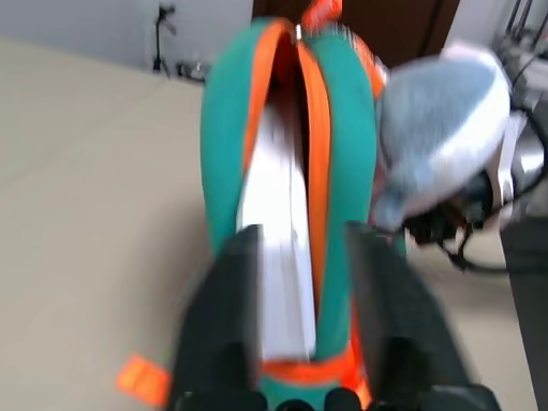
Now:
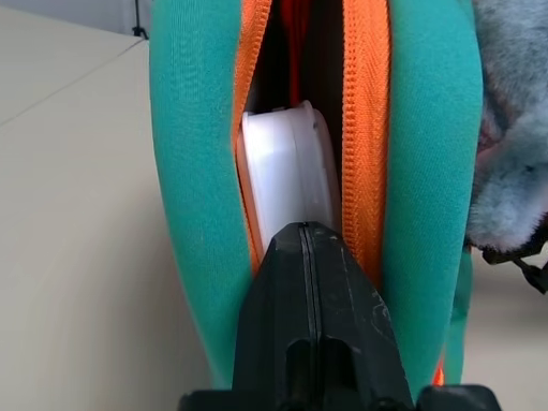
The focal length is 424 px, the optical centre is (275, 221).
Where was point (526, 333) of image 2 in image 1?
[465, 313]
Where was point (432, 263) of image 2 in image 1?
[337, 221]
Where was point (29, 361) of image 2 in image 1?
[94, 313]
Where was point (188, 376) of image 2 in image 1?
hidden
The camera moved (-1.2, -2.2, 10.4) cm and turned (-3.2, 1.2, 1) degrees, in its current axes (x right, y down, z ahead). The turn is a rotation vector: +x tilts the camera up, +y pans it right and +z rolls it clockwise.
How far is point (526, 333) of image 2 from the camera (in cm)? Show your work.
In image 1: (465, 313)
Lens distortion: small
Without the rotation = (465, 313) rotated by (3.2, -1.2, -1) degrees = (454, 285)
Parallax in x = 454 - 526 = -72 px
Pixels from centre = 454 - 275 = 179 px
Depth = (focal length × move right - pixels from centre × move ahead) / parallax = (424 × (-1.2) - 179 × 10.4) / (-72) = (-508.8 - 1861.6) / (-72) = -2370.4 / (-72) = 32.9 cm
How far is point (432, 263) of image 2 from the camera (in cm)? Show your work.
In image 1: (337, 221)
Lens distortion: small
Without the rotation = (337, 221) rotated by (3.2, -1.2, -1) degrees = (328, 196)
Parallax in x = 328 - 432 = -104 px
Pixels from centre = 328 - 275 = 53 px
Depth = (focal length × move right - pixels from centre × move ahead) / parallax = (424 × (-1.2) - 53 × 10.4) / (-104) = (-508.8 - 551.2) / (-104) = -1060 / (-104) = 10.2 cm
